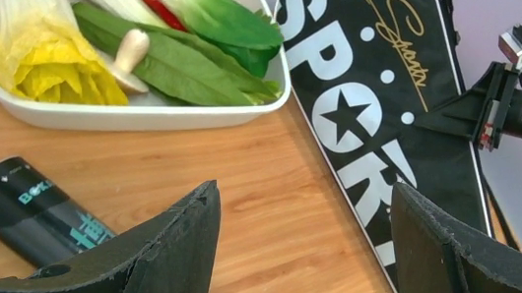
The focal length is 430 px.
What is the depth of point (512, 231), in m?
0.822
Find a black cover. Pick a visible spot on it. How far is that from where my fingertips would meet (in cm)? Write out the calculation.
Where the fingertips would meet: at (305, 189), depth ≈ 14.9 cm
Black cover: at (363, 8), depth ≈ 57.6 cm
Ahead = object depth − fingertip depth = 57.6 − 14.9 = 42.7 cm
Right of the fingertips ≈ 7.6 cm
Down from the fingertips ≈ -19.5 cm
Total distance = √(ahead² + right² + down²) = √(42.7² + 7.6² + (-19.5)²) = 47.6 cm
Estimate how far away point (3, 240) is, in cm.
36.4
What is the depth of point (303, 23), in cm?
61.8
